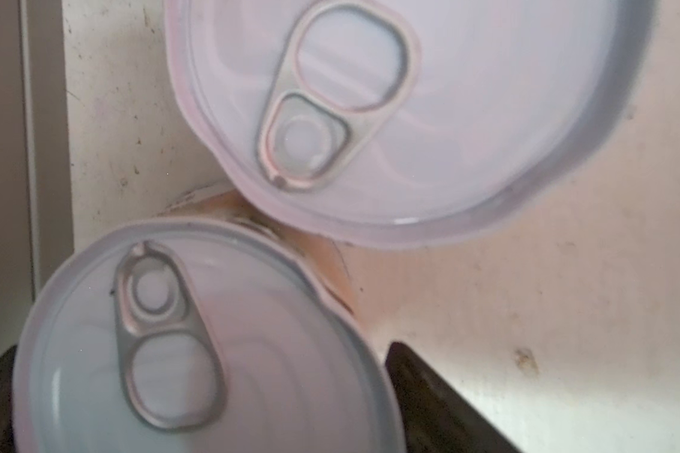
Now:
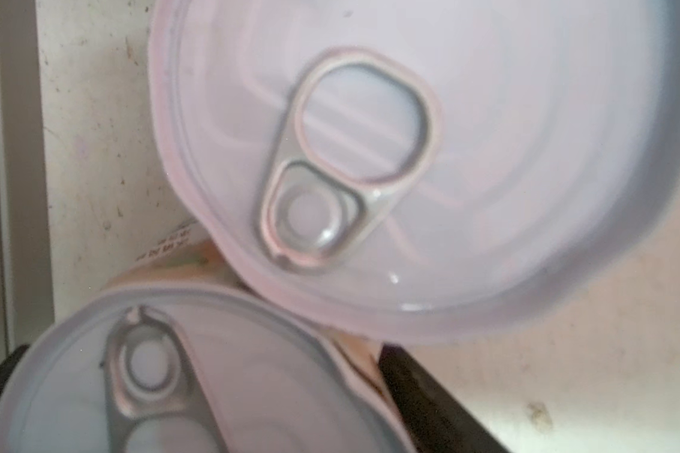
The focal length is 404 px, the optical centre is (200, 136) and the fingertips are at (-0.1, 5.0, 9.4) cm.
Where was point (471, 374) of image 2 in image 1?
[461, 322]
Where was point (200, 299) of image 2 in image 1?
[196, 234]
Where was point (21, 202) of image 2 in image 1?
[47, 158]
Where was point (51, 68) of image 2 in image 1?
[74, 35]
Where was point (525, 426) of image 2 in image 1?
[512, 371]
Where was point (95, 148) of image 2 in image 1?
[114, 110]
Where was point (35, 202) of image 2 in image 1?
[59, 161]
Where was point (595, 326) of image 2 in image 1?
[581, 277]
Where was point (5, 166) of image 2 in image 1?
[32, 124]
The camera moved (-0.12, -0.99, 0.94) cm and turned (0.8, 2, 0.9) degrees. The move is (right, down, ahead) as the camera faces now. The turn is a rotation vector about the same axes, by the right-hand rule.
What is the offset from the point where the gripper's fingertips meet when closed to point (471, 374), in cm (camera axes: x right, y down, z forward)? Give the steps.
Same point in image 1: (461, 322)
Lens distortion: small
With the camera's turn undone = (461, 322) rotated by (-0.8, -2, -0.9) degrees = (446, 321)
Parallax in y = 321 - 374 = -53 px
Pixels from centre = 321 - 136 = 185 px
Depth = (focal length * move down - pixels from centre * move ahead) / parallax = (404 * (-0.99) - 185 * 0.94) / (-53) = (-399.96 - 173.9) / (-53) = -573.86 / (-53) = 10.8 cm
Right of the camera: about 7.3 cm
Down from the camera: about 6.0 cm
Offset = (right, down, depth) - fingertips = (7.3, 6.0, 10.8) - (-0.1, 5.0, 9.4) = (7.4, 1.0, 1.4) cm
Would the fingertips close on that exact spot? no
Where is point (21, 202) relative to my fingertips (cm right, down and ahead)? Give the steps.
Same point in image 1: (47, 158)
Lens distortion: small
With the camera's turn undone = (47, 158) rotated by (-0.8, -2, -0.9) degrees = (31, 167)
Parallax in y = 167 - 202 = -35 px
Pixels from centre = 167 - 136 = 31 px
Depth = (focal length * move down - pixels from centre * move ahead) / parallax = (404 * (-0.99) - 31 * 0.94) / (-35) = (-399.96 - 29.14) / (-35) = -429.1 / (-35) = 12.3 cm
Right of the camera = (x - centre x) * depth / focal length = (21 - 200) * 12.3 / 404 = -5.4 cm
Down from the camera = (y - centre y) * depth / focal length = (202 - 136) * 12.3 / 404 = 2.0 cm
Offset = (right, down, depth) - fingertips = (-5.4, 2.0, 12.3) - (-0.1, 5.0, 9.4) = (-5.3, -3.0, 2.9) cm
Would the fingertips close on that exact spot? no
